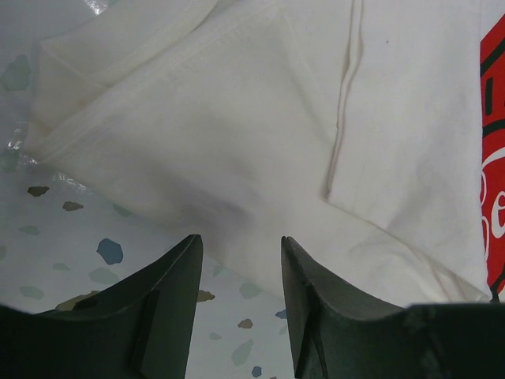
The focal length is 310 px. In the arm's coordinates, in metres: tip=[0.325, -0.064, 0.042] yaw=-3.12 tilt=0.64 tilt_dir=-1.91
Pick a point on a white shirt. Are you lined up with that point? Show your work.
White shirt: at (237, 142)
Going straight down, the gripper lands at: (228, 220)
Gap right in the image ≈ 0.005 m
Gap up in the image ≈ 0.045 m
Image right, in the arm's axes = (cos(yaw), sin(yaw)) = (cos(-3.12), sin(-3.12)) = (-1.000, -0.022)
Image up, in the arm's axes = (-sin(yaw), cos(yaw)) = (0.022, -1.000)
Move = gap right × image right + gap up × image up = 0.005 × (-1.000, -0.022) + 0.045 × (0.022, -1.000) = (-0.004, -0.045) m
New position = tip + move = (0.325, -0.064) + (-0.004, -0.045) = (0.321, -0.109) m
Length of the move = √((-0.004)² + (-0.045)²) = 0.045 m
Lined up (within 0.02 m)? 0.045 ≥ 0.02, so no
